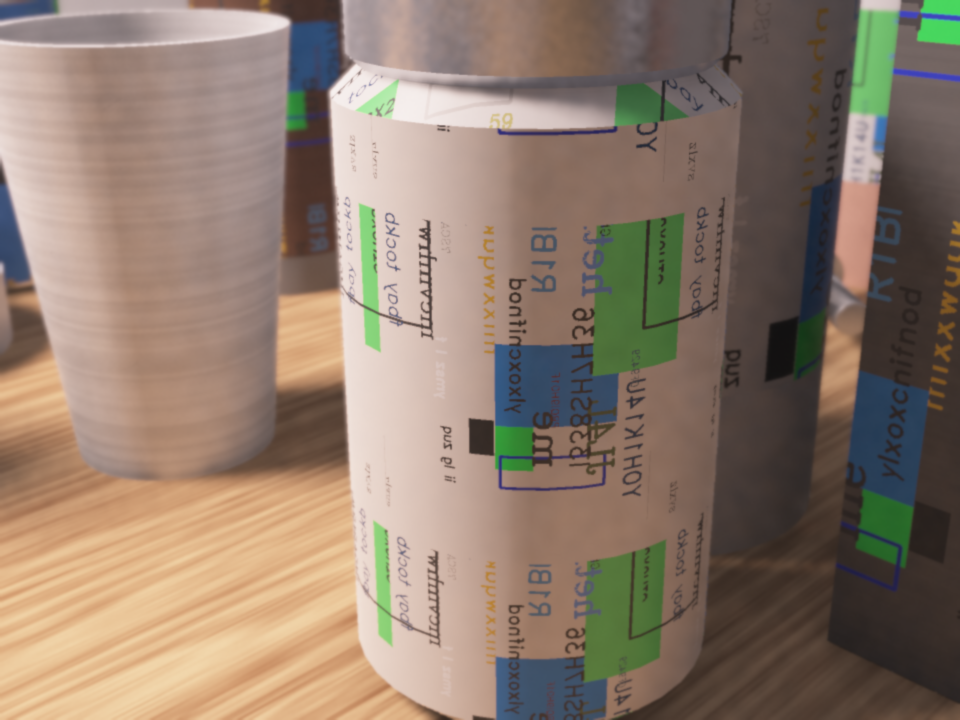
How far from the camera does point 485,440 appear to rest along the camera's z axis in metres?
0.20

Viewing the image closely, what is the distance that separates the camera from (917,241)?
0.21 m

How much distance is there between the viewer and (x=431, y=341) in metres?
0.20

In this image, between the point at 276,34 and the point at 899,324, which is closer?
the point at 899,324

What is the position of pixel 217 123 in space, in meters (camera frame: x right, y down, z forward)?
(-0.061, -0.055, 0.286)

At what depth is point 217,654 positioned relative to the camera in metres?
0.25

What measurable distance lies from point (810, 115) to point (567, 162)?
0.09m

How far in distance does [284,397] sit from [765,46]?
18.7 centimetres

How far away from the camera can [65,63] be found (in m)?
0.27

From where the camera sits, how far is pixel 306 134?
0.44 m

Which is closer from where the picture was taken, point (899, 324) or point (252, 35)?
point (899, 324)

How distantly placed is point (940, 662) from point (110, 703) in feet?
0.52

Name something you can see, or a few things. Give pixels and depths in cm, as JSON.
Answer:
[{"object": "cup", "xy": [153, 225], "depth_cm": 28.8}]

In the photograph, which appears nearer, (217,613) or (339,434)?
(217,613)

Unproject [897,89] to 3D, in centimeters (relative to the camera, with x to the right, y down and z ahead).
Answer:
(7.1, -4.6, 20.8)

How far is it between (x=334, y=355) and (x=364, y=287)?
201 mm

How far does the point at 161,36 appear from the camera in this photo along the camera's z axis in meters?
0.34

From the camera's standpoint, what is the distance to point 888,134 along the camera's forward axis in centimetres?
21.2
